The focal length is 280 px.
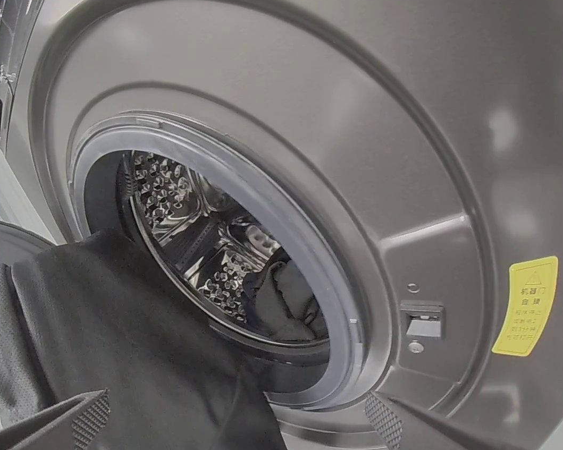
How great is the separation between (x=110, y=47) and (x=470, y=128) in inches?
6.91

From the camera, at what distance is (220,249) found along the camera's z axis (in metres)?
0.587

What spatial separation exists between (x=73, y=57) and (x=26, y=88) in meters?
0.095

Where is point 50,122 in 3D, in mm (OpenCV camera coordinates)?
(-211, -105, 198)

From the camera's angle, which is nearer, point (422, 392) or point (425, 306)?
point (425, 306)

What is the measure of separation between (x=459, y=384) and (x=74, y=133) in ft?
1.104

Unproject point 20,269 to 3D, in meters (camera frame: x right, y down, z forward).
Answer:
(-0.177, 0.026, 0.136)

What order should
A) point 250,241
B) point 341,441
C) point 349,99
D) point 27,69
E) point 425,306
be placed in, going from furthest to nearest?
point 250,241, point 341,441, point 27,69, point 425,306, point 349,99

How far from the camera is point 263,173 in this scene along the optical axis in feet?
0.441

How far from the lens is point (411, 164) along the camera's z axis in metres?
0.100

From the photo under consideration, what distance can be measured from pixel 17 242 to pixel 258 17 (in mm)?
388

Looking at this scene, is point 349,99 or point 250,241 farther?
point 250,241

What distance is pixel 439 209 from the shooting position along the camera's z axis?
102 mm

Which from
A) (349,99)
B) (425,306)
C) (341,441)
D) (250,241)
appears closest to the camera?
(349,99)

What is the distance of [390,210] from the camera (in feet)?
0.378

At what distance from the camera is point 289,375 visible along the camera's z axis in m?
0.289

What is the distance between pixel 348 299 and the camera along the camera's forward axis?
0.475 feet

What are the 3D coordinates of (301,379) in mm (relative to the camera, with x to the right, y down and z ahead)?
(26, 163, 269)

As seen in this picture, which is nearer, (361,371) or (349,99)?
(349,99)

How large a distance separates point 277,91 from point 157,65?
69 mm

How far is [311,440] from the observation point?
0.932 ft

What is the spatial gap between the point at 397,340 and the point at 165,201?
49.1 centimetres

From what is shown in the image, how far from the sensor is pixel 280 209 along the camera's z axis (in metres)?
0.138
